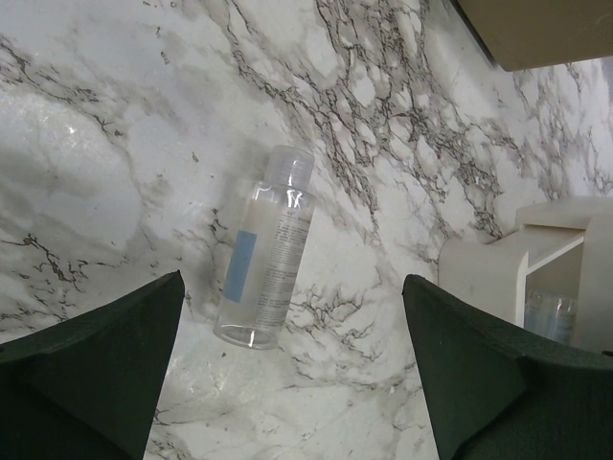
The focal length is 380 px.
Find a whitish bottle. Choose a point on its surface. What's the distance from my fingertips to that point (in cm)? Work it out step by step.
Where the fingertips would meet: at (292, 282), depth ≈ 14.9 cm
Whitish bottle: at (271, 239), depth ≈ 20.9 cm
Ahead = object depth - fingertip depth = 20.9 - 14.9 = 6.0 cm
Right of the fingertips ≈ -1.4 cm
Down from the fingertips ≈ -1.6 cm
Total distance = √(ahead² + right² + down²) = √(6.0² + (-1.4)² + (-1.6)²) = 6.4 cm
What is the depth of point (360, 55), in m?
0.28
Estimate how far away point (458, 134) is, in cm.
35.4
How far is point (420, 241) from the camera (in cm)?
34.2
